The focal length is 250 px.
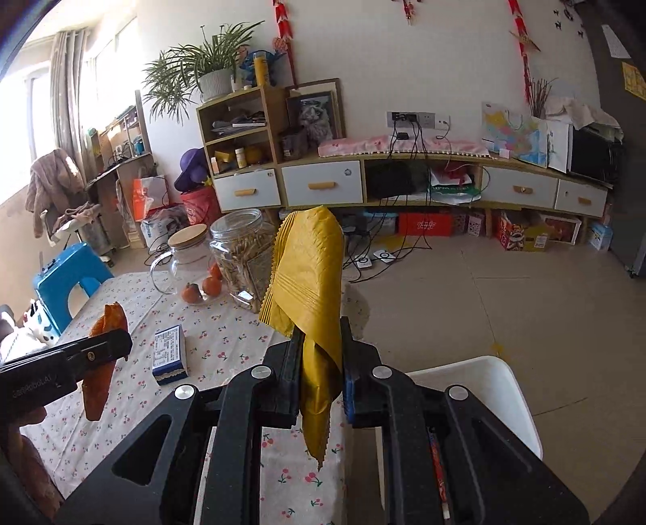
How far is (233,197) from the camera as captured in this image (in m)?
1.22

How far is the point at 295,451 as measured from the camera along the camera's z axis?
0.682 feet

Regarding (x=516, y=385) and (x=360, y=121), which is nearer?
(x=516, y=385)

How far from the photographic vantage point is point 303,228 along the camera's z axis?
0.12 meters

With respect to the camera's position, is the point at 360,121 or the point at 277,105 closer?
the point at 277,105

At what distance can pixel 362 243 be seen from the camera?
1.14 meters

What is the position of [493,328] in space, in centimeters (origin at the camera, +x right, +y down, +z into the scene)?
(54.2, 20.6, 63.9)

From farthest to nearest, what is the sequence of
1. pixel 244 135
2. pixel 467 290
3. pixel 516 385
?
pixel 244 135 > pixel 467 290 > pixel 516 385

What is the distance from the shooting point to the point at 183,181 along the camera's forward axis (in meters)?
1.25

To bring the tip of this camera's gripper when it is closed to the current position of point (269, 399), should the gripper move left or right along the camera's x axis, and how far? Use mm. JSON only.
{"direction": "left", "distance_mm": 18}

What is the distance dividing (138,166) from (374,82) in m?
1.78

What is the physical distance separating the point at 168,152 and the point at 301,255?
1.92m

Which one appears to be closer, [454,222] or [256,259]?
[256,259]

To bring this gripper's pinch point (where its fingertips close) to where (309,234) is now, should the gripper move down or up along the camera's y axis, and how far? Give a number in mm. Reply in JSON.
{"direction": "up", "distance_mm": 50}

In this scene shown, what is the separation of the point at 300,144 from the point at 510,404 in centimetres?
125.3

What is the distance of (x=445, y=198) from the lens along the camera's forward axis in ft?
3.19

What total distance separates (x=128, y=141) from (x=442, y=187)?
2325 mm

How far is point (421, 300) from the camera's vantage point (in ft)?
2.66

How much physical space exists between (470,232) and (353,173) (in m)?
0.68

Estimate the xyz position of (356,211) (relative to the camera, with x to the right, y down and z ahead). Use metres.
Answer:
(0.162, -0.253, 1.186)

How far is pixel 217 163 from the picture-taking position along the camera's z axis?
114.6 centimetres

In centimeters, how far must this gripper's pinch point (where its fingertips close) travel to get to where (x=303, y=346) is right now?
4.0

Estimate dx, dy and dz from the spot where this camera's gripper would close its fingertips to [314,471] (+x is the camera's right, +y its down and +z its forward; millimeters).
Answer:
(-10, 174, 58)

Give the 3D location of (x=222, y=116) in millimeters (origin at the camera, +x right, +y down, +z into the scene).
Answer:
(-576, -841, 1156)

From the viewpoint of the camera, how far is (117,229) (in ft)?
5.67

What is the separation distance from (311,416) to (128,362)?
0.44m

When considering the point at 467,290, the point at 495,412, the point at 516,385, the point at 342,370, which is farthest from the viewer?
the point at 467,290
